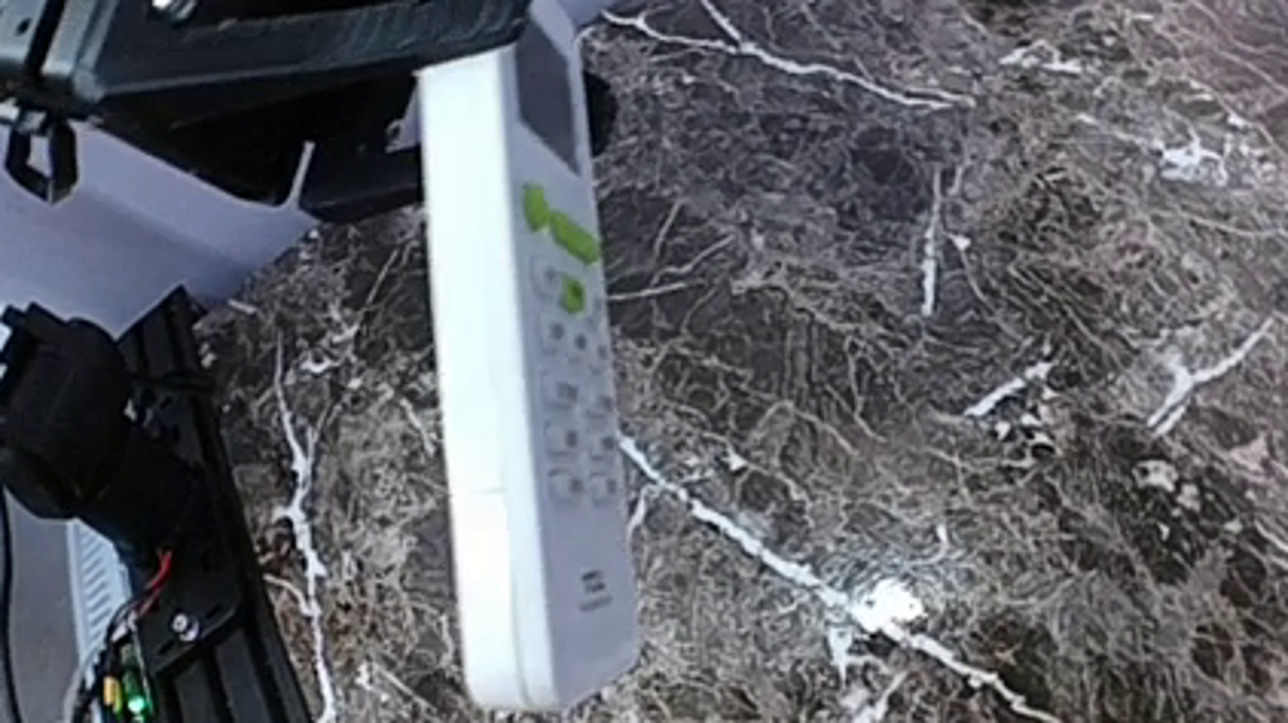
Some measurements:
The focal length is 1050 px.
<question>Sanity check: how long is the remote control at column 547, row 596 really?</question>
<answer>It measures roughly 10.6 centimeters.</answer>
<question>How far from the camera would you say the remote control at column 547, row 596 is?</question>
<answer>Somewhere near 15.5 centimeters.</answer>
